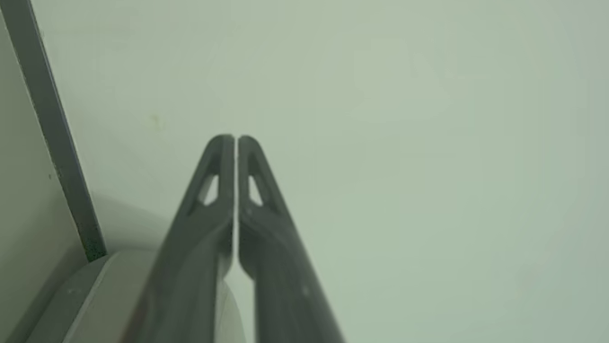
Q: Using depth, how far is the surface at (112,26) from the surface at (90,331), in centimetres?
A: Roughly 46.8cm.
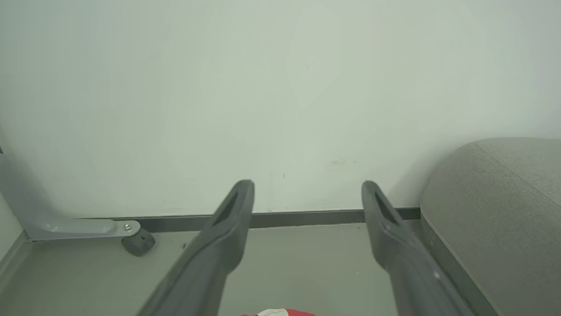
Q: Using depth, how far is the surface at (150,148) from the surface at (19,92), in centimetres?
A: Roughly 22.2cm.
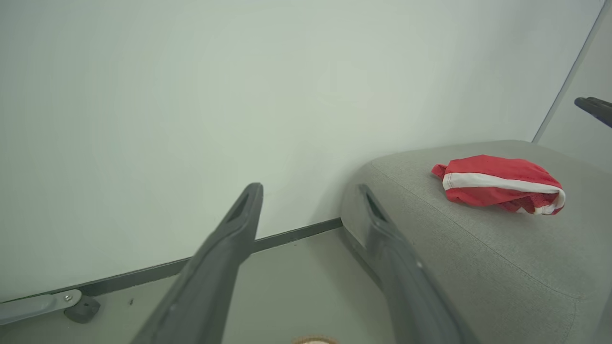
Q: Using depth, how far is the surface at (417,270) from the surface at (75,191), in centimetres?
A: Roughly 59.7cm.
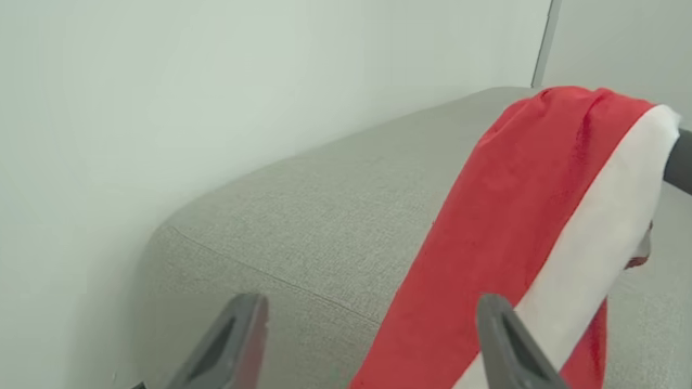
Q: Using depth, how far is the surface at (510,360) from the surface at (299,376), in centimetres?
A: Roughly 38.3cm.
